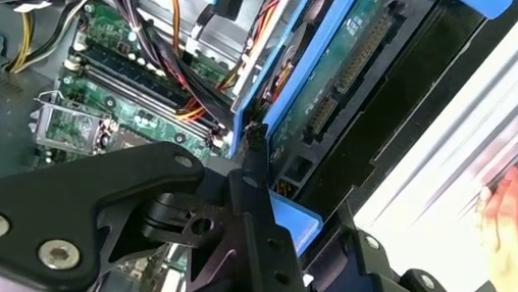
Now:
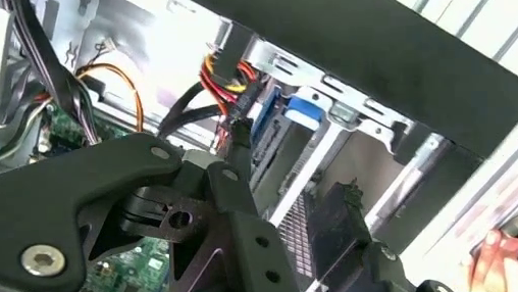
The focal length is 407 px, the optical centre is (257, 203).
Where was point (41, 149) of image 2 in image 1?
[77, 48]
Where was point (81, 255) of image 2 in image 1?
on the gripper
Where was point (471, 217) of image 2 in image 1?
[491, 151]
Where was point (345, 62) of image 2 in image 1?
out of view
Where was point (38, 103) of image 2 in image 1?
out of view
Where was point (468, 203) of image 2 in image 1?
[489, 135]
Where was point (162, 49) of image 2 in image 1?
out of view
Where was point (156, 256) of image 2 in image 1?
hidden
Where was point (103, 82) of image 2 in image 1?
out of view
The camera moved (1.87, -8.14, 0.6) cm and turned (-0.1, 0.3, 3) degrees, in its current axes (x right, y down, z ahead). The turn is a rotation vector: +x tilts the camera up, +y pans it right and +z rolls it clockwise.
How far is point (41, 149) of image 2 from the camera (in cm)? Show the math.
In image 1: (77, 48)
Lens distortion: small
Without the rotation = (77, 48) rotated by (0.1, -0.3, -3) degrees = (66, 57)
Disparity in y = 57 - 149 = -92 px
Pixels from centre = 57 - 203 = -146 px
Depth = (focal length * move down - pixels from centre * move ahead) / disparity = (407 * (-8.14) - (-146) * 0.6) / (-92) = (-3312.98 - (-87.6)) / (-92) = -3225.38 / (-92) = 35.1 cm
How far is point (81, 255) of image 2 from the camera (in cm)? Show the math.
In image 1: it moves with the camera, so can't triangulate
Depth by eye ≈ 6.8 cm
